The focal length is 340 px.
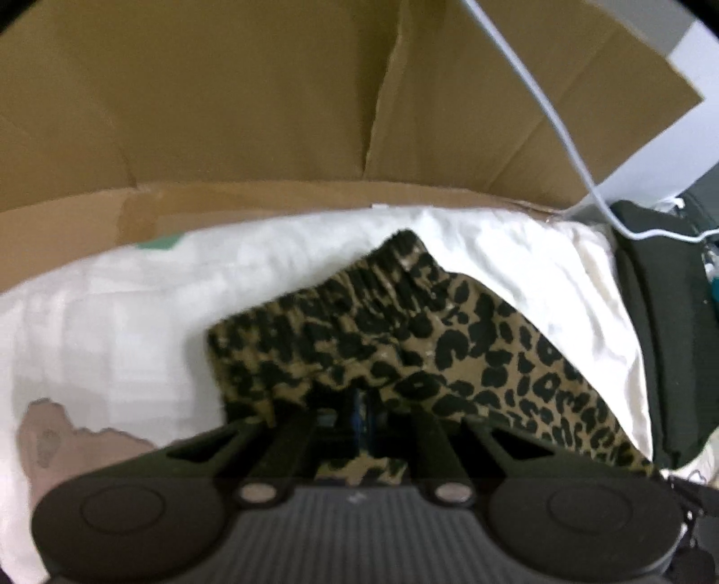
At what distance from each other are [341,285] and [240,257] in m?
0.077

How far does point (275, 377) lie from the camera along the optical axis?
0.154m

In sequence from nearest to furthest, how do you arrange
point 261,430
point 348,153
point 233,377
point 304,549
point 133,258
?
point 304,549, point 261,430, point 233,377, point 133,258, point 348,153

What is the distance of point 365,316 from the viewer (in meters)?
0.175

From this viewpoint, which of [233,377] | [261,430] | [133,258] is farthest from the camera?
[133,258]

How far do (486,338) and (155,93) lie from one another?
29.6cm

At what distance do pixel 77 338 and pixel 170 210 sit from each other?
0.411 ft

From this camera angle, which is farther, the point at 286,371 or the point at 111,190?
the point at 111,190

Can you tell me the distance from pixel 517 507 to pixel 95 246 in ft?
1.004

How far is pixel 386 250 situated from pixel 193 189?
17.5cm

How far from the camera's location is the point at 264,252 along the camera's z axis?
212 mm

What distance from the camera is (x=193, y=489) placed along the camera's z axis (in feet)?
0.177

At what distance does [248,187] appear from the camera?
249mm

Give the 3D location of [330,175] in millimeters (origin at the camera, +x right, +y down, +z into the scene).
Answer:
(-22, -110, 261)

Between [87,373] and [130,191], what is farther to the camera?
[130,191]

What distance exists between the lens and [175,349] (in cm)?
18.3

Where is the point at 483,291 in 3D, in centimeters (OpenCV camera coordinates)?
(7.8, -1.1, 19.8)

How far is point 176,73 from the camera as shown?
174 mm

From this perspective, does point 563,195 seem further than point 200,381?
Yes

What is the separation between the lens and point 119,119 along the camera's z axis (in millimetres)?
192

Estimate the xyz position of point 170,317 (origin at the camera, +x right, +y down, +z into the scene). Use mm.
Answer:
(-118, 6, 189)

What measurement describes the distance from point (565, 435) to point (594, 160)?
0.231 metres

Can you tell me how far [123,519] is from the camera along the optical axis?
0.041m
